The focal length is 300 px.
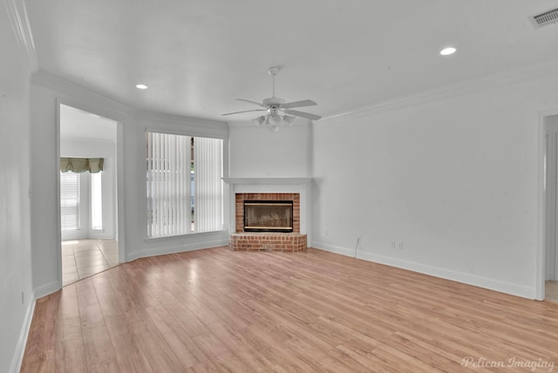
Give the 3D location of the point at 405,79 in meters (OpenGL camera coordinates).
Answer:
(1.69, 1.42, -4.01)

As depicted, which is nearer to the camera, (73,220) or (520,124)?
(520,124)

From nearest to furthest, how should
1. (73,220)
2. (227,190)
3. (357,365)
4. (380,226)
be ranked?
(357,365)
(380,226)
(227,190)
(73,220)

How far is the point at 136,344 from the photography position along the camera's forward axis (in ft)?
8.50

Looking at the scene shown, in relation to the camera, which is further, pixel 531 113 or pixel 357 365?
pixel 531 113

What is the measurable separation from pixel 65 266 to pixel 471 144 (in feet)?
22.1

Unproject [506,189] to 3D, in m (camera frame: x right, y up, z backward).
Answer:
(2.89, -0.04, -3.82)

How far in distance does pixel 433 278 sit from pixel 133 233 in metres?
5.10

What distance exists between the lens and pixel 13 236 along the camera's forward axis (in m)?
2.43

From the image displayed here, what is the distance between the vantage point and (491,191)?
155 inches

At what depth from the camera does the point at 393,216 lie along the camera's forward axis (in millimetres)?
5078

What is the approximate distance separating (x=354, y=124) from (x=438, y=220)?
2273mm

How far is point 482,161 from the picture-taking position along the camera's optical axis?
403 centimetres

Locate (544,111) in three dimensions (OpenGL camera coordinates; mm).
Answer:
(3085, 876, -3504)

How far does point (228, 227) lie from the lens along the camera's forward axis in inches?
268

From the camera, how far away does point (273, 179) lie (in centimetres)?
649

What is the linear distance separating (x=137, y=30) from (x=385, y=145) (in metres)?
4.05

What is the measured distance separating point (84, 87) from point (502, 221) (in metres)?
5.91

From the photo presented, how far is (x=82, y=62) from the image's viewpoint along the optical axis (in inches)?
132

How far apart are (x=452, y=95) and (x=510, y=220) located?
1.85 m

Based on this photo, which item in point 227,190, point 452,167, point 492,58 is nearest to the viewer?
point 492,58

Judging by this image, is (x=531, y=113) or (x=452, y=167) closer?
(x=531, y=113)

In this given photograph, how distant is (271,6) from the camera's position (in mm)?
2332
